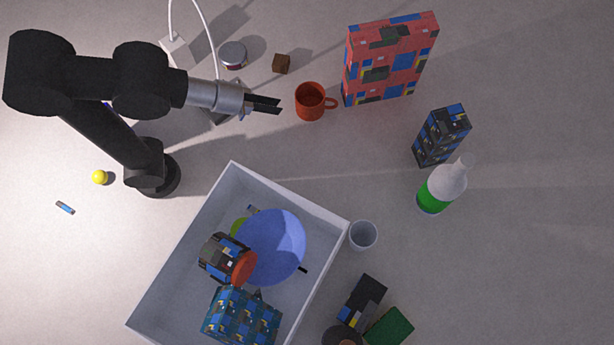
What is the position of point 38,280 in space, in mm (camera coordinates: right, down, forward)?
(-656, 264, 1008)

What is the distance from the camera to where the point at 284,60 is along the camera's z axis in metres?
1.18

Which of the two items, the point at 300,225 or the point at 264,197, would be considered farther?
the point at 264,197

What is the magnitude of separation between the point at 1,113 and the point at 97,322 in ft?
2.20

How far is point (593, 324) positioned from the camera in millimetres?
952

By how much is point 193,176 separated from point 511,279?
0.84 metres

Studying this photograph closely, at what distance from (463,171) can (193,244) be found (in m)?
0.61

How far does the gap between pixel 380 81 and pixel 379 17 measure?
31.4 cm

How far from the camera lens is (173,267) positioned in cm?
90.2

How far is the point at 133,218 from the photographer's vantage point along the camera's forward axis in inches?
41.66

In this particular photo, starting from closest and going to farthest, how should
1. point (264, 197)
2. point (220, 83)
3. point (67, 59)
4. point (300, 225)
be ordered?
point (67, 59), point (220, 83), point (300, 225), point (264, 197)

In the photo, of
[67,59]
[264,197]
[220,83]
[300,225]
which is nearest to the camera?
[67,59]

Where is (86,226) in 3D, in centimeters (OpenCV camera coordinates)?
(-56.4, 13.7, 105.3)

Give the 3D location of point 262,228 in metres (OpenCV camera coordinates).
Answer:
(-0.105, 0.132, 0.961)

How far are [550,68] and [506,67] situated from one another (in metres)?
0.13

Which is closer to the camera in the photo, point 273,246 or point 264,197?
point 273,246

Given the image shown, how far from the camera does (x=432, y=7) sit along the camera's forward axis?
1278 millimetres

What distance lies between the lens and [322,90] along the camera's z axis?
1.11 meters

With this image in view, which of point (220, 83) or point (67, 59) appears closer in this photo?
point (67, 59)

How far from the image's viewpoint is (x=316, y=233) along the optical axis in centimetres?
103.4

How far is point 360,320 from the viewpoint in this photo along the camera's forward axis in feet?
2.93

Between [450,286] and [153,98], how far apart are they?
0.78 metres

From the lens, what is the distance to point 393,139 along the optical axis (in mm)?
1124
